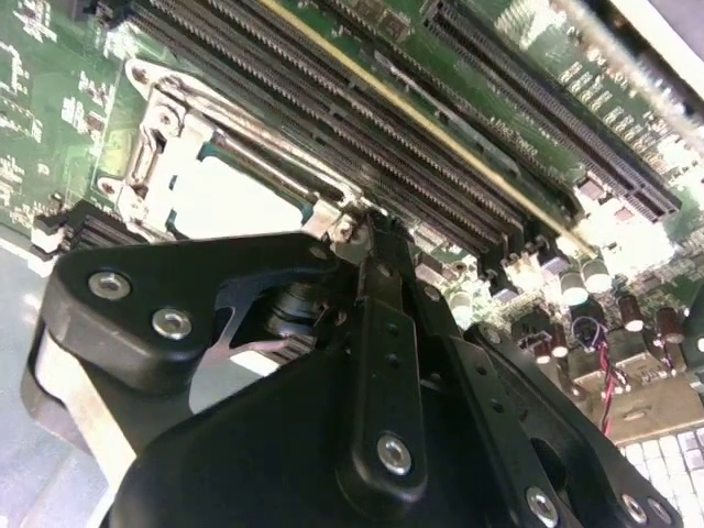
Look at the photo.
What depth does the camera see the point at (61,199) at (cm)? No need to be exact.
It's roughly 18 cm from the lens.
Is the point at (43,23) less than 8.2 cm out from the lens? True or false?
false
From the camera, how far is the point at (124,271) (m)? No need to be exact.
Depth: 0.07 m.
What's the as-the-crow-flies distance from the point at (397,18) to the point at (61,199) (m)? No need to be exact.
I'd say 0.15 m.
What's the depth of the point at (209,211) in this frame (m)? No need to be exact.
0.16 m or so.
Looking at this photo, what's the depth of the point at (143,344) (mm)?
The camera is 65 mm from the point at (143,344).
